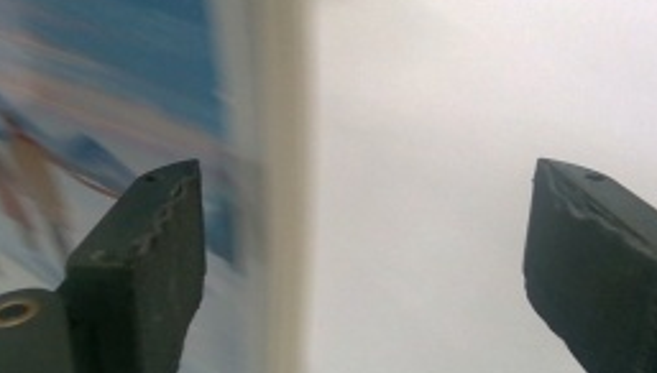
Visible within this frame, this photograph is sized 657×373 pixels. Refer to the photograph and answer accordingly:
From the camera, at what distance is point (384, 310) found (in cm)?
20.8

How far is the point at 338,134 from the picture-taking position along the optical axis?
277 mm

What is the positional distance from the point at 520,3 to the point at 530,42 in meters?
0.044

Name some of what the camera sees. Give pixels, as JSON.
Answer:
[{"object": "page block", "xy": [274, 180]}, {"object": "cover", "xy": [6, 116]}]

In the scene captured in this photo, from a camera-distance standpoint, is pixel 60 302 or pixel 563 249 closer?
pixel 60 302

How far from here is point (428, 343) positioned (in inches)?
7.78

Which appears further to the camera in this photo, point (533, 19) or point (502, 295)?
point (533, 19)

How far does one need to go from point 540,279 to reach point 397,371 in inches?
4.28

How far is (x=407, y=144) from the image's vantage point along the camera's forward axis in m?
0.267

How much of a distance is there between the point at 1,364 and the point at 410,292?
17.0 cm

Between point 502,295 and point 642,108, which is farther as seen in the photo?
point 642,108

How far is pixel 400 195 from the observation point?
0.246 m

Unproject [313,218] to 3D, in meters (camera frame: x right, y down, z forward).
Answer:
(-0.007, 0.014, 0.240)

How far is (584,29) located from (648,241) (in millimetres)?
287

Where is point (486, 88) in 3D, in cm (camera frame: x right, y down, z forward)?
(8.3, -5.2, 29.1)

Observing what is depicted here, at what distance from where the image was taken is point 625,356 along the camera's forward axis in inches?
2.99

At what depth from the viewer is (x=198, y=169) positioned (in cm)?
10.0

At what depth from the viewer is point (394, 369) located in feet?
0.630
